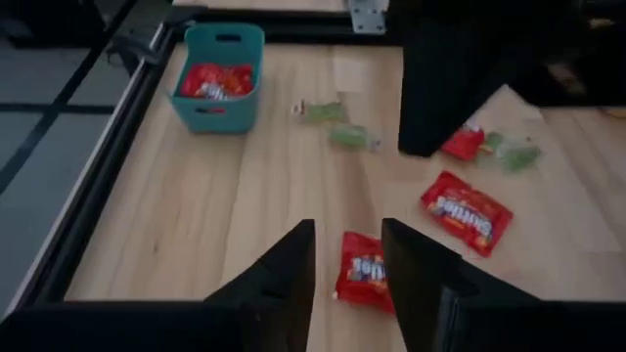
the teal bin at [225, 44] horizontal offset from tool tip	134 millimeters left
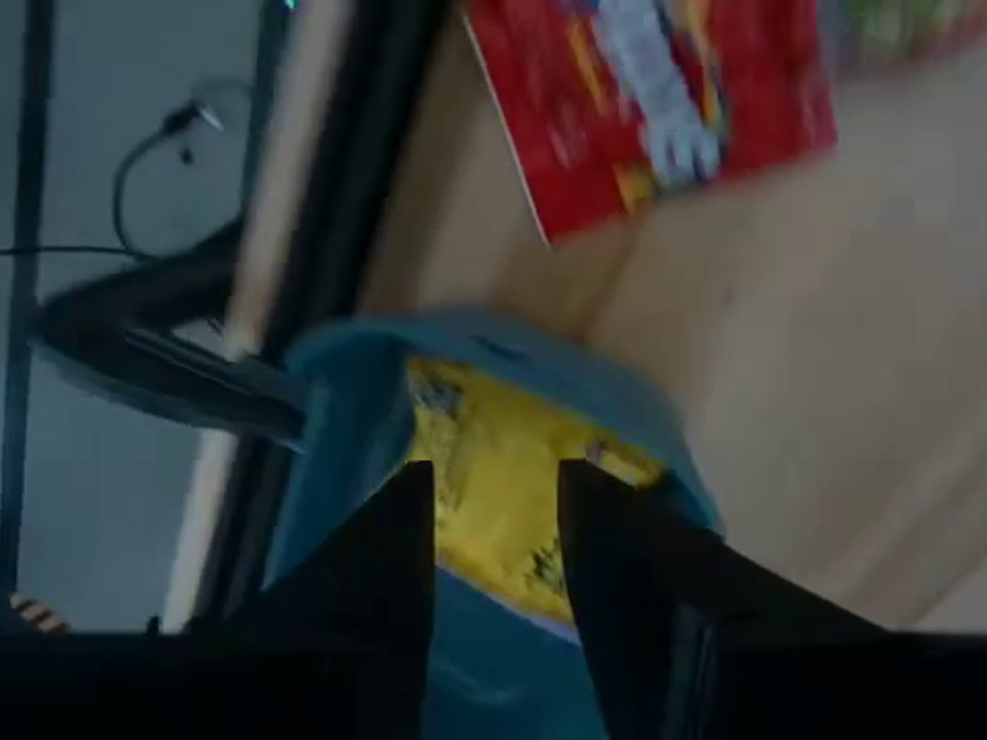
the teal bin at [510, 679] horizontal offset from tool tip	19 millimeters right
